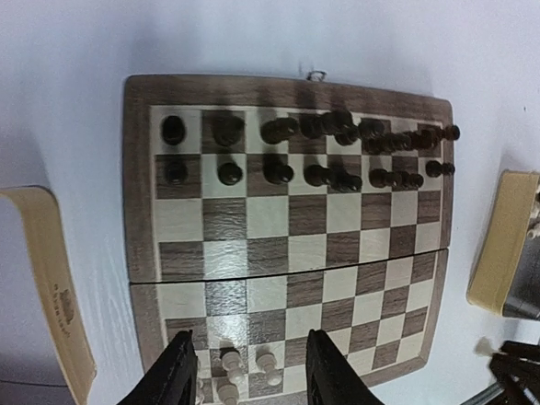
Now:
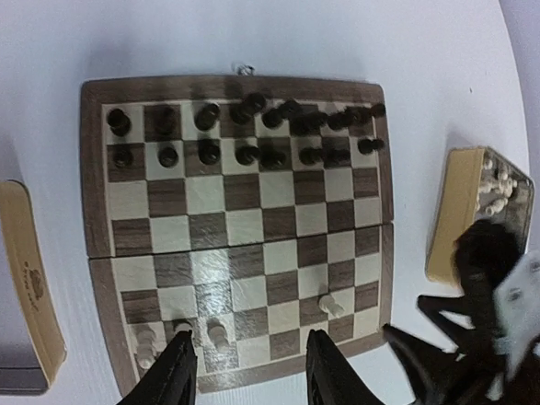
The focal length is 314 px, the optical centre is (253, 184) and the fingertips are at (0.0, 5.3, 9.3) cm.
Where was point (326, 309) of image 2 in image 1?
[376, 335]
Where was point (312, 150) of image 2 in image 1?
[384, 173]
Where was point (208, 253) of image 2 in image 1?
[265, 280]
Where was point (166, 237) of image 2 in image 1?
[220, 263]
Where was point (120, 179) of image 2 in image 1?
[171, 195]
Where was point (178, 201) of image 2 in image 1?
[238, 223]
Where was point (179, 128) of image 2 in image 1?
[243, 139]
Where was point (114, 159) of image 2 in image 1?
[164, 172]
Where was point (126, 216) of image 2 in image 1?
[176, 238]
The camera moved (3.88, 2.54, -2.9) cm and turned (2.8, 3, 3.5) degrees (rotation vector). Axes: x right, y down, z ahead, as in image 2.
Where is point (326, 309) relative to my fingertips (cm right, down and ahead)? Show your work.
Same point in image 1: (376, 335)
Lens distortion: too large to triangulate
Depth: about 27.9 cm
Right of the camera: about 7.0 cm
Down from the camera: about 12.0 cm
Offset = (right, down, depth) - fingertips = (7.0, 12.0, 27.9) - (0.0, 5.3, 9.3) = (7.0, 6.7, 18.6) cm
Is that point where the fingertips would close? no
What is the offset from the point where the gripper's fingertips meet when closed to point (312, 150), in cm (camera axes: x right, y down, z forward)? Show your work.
Same point in image 1: (384, 173)
Lens distortion: too large to triangulate
Depth: about 26.7 cm
Right of the camera = (x - centre x) * depth / focal length = (312 - 253) * 26.7 / 314 = 5.0 cm
Down from the camera = (y - centre y) * depth / focal length = (150 - 184) * 26.7 / 314 = -2.9 cm
Offset = (right, down, depth) - fingertips = (5.0, -2.9, 26.7) - (0.0, 5.3, 9.3) = (5.0, -8.2, 17.4) cm
Is that point where the fingertips would close? no
